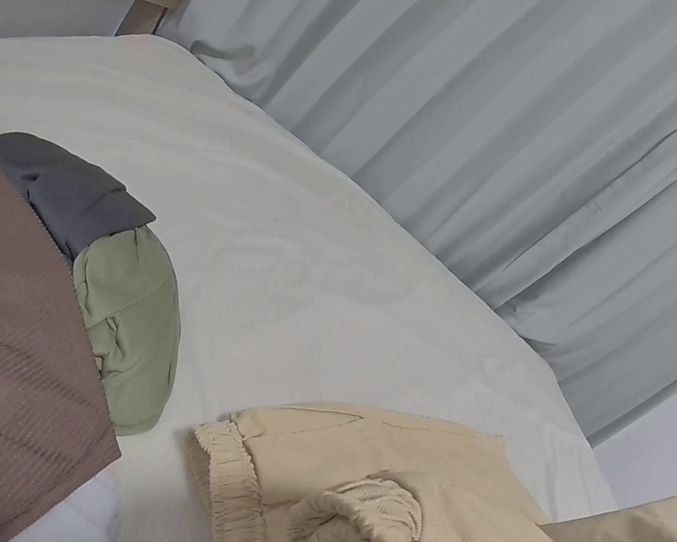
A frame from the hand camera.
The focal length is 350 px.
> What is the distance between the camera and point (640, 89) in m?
0.896 metres
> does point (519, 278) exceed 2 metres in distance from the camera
No
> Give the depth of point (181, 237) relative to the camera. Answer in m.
0.345 metres
